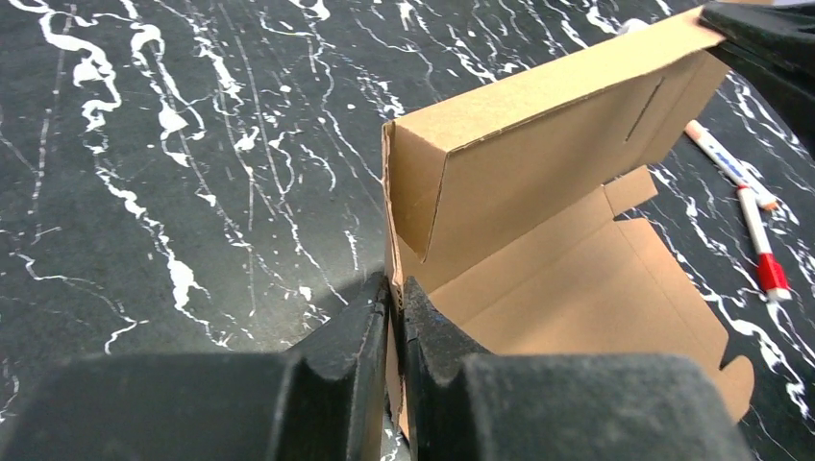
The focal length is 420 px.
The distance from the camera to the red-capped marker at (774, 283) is 346 millimetres.
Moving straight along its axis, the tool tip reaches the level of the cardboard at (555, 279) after 81 millimetres.
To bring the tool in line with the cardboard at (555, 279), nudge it right.
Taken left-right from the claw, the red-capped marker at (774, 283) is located 317 millimetres to the right.
